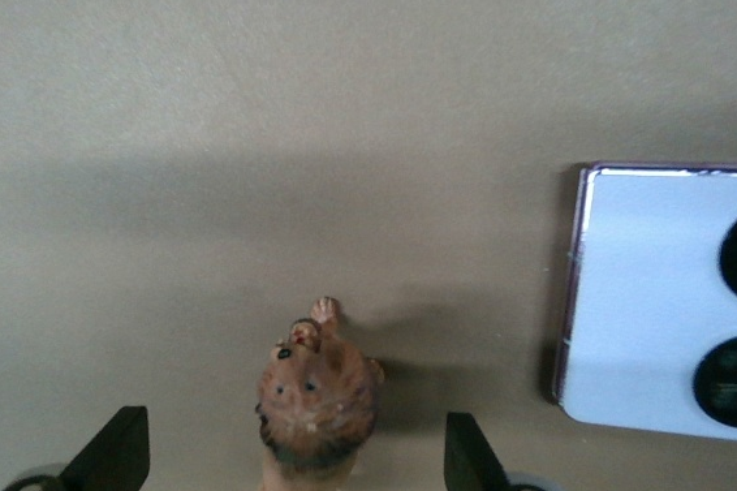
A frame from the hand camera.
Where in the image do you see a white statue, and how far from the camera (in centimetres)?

I'd need a view that shows the white statue, and this one doesn't.

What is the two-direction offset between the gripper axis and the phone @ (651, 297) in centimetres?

10.5 cm to the right and 5.0 cm up should do it.

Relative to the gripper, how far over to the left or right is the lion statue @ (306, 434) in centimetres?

It's 0.5 cm to the right.

